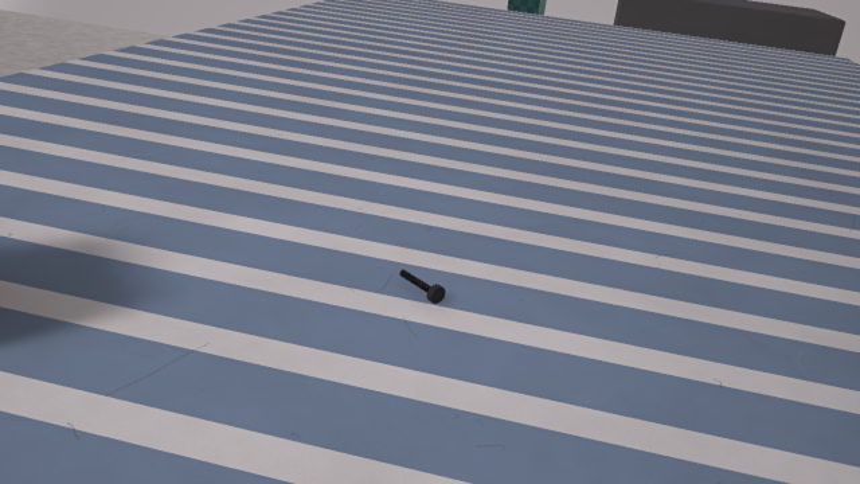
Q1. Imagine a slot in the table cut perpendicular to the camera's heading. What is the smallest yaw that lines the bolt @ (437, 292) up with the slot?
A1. 49°.

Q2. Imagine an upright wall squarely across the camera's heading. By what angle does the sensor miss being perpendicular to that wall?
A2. 67°.

